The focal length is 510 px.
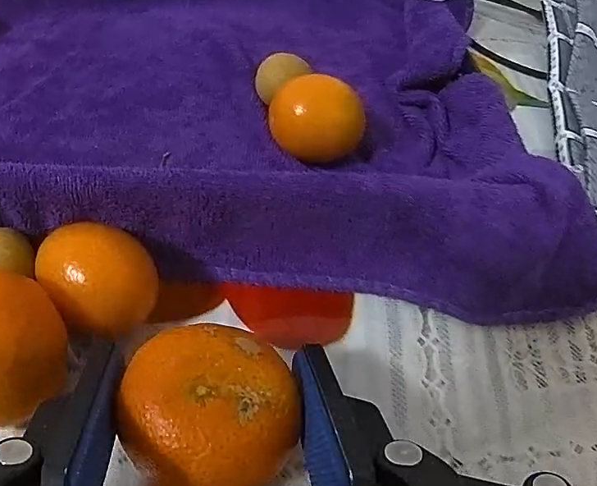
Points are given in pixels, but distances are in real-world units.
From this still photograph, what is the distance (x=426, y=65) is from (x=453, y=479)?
0.565 feet

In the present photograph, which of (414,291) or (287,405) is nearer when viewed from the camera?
(287,405)

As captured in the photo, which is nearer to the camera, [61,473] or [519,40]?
[61,473]

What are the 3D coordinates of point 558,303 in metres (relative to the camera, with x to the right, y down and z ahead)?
(0.086, 0.020, 0.150)

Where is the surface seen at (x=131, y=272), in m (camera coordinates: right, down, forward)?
(-0.044, 0.008, 0.130)

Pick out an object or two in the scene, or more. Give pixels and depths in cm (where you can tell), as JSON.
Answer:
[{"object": "lace tablecloth", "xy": [485, 408]}, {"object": "large mandarin", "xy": [209, 410], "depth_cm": 9.5}]

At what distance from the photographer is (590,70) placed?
222mm

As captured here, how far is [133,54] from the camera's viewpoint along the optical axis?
0.237 m

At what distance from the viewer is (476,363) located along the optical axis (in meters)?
0.144

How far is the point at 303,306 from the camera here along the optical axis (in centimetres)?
15.3

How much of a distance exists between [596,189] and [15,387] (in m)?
0.198

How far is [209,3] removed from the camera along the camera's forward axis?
0.898 feet

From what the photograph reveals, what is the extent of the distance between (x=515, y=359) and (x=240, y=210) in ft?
0.314

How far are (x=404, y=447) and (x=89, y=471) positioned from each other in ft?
0.183

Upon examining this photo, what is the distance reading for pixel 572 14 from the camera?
0.793 ft

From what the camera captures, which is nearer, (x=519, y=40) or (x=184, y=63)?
(x=184, y=63)

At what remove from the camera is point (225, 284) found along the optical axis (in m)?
0.156

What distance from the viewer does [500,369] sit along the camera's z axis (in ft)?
0.467
